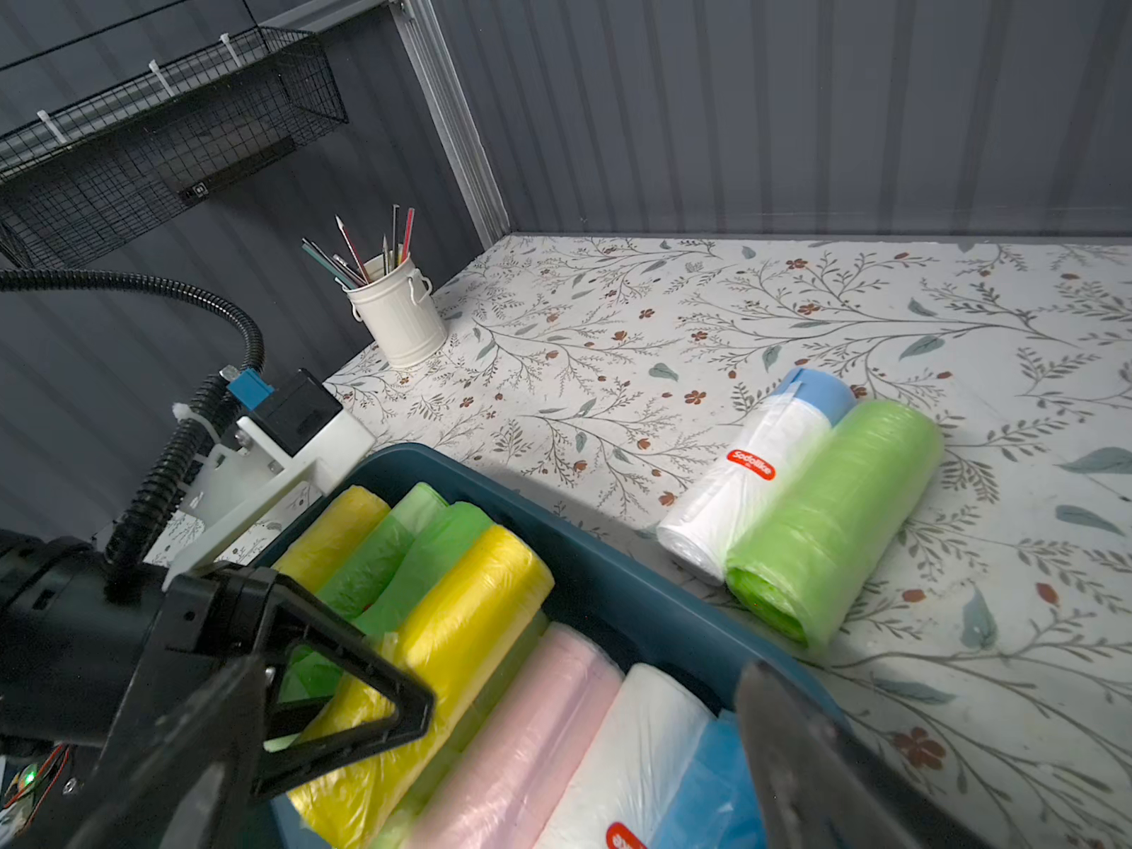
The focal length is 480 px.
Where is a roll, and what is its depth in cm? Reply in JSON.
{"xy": [806, 558], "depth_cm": 22.9}
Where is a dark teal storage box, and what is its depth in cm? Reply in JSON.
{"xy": [646, 620], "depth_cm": 23.8}
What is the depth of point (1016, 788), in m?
0.186
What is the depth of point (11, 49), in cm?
50.2
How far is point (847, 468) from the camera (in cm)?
25.2
